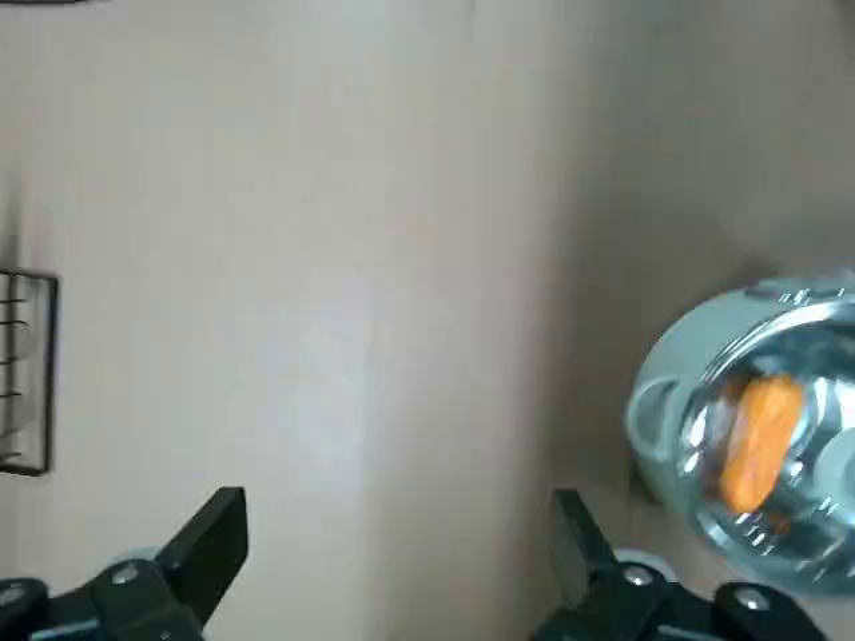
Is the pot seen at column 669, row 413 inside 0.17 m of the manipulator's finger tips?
No.

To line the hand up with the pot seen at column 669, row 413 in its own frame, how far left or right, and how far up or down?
Right: 0.196 m and down: 0.050 m.

